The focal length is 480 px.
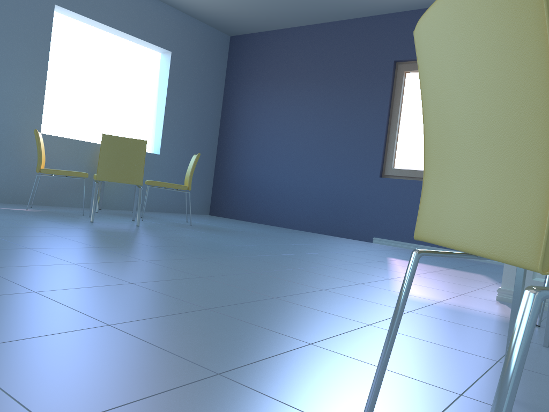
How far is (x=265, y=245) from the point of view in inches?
141

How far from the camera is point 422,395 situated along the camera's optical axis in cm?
100

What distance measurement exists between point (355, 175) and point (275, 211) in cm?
117

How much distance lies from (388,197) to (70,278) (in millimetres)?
3910

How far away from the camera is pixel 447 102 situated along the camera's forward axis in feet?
2.32

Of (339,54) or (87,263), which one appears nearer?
(87,263)

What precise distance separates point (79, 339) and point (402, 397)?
2.36 feet

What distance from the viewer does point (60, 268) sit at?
1839mm

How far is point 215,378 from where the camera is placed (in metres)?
0.96

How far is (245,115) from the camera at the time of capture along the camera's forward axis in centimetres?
634

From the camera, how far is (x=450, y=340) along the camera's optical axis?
4.83 ft

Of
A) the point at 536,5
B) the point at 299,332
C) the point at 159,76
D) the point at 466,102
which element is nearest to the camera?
the point at 536,5

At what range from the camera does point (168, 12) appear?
5.73 m

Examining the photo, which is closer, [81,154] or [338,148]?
[81,154]

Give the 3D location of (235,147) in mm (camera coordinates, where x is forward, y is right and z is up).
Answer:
(6429, -533, 794)

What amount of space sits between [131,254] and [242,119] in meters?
4.23

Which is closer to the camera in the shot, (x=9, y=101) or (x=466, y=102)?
(x=466, y=102)

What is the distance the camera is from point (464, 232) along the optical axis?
2.10 ft

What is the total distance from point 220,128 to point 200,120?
0.38 m

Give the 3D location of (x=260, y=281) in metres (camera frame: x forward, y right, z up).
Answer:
(2.07, -0.06, -0.33)

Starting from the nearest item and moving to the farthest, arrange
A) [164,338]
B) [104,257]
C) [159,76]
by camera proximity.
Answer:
[164,338] < [104,257] < [159,76]

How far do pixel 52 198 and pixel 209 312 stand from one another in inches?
157

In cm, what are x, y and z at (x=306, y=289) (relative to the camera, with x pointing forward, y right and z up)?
(201, 14, -36)
